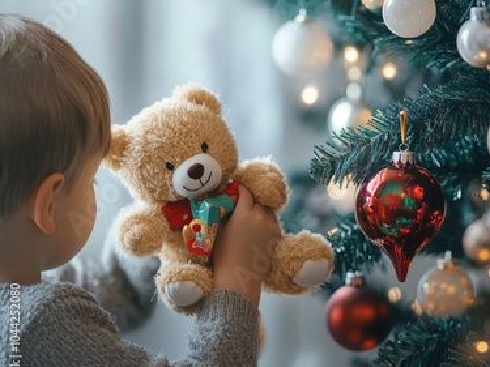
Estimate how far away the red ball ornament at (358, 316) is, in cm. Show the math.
Endpoints: (334, 292), (382, 341)
Real size ≈ 9.0 cm
Apparent size = √((382 - 334)² + (341 - 292)²) = 69 px
Focal length ≈ 860 px
Distance = focal length × real size / apparent size = 860 × 9.0 / 69 = 112.2 cm
